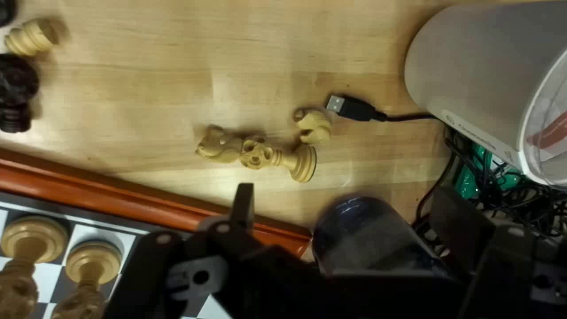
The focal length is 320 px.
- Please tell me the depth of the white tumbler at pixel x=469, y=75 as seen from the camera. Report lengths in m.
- ~0.194 metres
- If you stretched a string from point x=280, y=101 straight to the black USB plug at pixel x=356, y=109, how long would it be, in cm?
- ~6.2 centimetres
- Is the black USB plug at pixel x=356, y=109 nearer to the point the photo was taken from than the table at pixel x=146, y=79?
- no
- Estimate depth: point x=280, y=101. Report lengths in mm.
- ~249 millimetres
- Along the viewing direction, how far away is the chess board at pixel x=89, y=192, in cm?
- ~22.4 centimetres
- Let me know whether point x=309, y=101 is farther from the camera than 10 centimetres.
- yes
